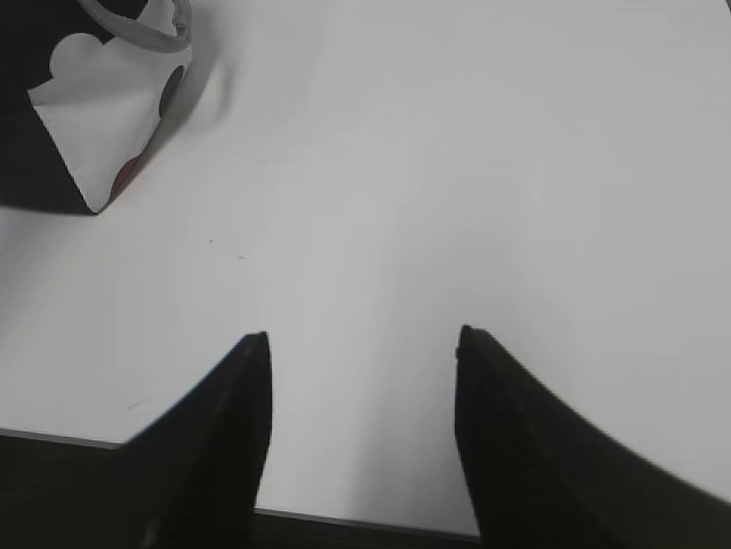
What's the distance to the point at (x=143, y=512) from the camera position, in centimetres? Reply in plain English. Seen from the camera, the point at (x=143, y=512) lies at a depth of 6.1 centimetres.
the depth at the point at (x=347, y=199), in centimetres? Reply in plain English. The depth of the point at (x=347, y=199) is 44.7 centimetres.
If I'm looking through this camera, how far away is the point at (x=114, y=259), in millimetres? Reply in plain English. The distance from the camera to the point at (x=114, y=259) is 418 millimetres.
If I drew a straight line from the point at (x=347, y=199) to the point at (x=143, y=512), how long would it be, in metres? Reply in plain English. The Euclidean distance from the point at (x=347, y=199) to the point at (x=143, y=512) measures 0.392 metres.
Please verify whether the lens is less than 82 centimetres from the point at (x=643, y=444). yes
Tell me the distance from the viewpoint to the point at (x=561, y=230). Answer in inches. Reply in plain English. Seen from the camera, the point at (x=561, y=230) lies at a depth of 16.7 inches.
